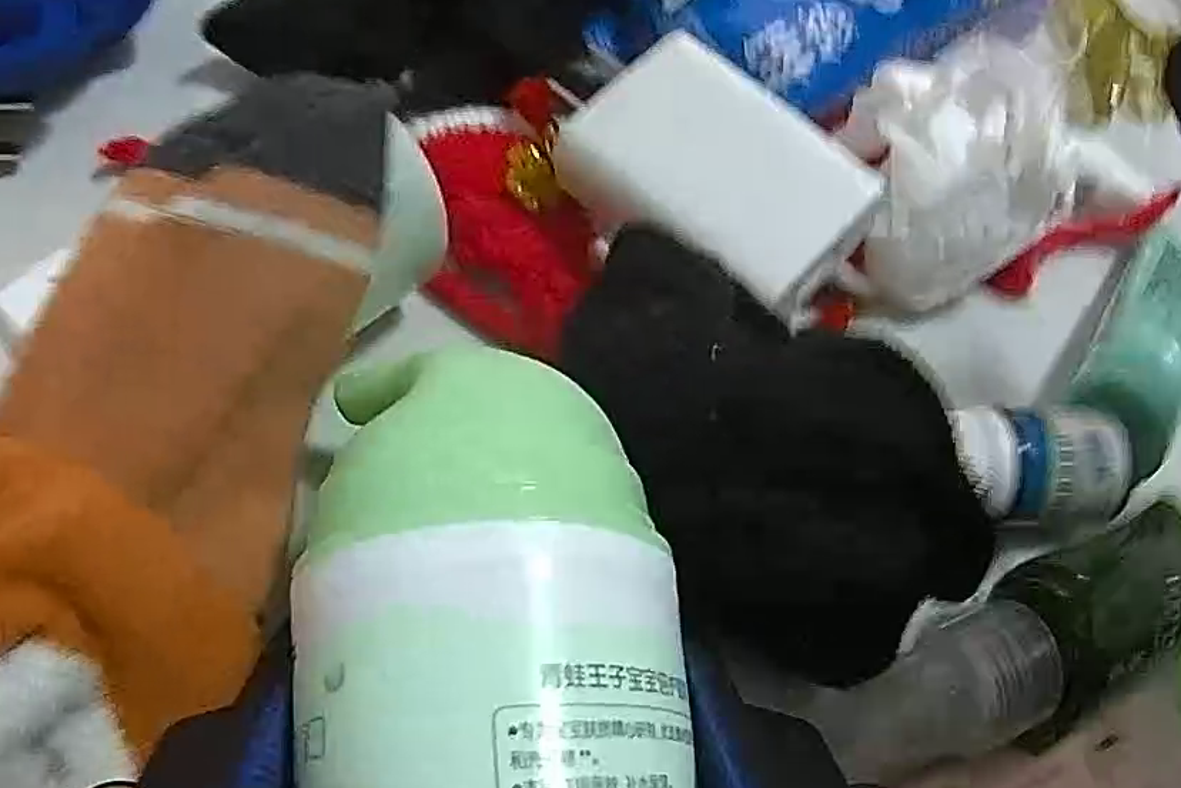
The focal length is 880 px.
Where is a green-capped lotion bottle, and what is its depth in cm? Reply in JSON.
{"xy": [491, 721], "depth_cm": 8.0}
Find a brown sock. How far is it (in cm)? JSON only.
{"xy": [150, 420], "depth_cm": 9.8}
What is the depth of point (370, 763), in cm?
8.2
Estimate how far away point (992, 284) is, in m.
0.184
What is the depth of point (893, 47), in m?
0.173
